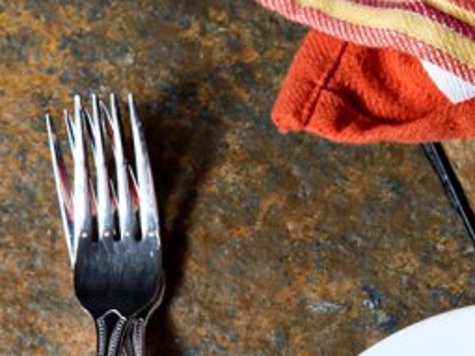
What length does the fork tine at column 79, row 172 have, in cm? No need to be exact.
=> 5 cm
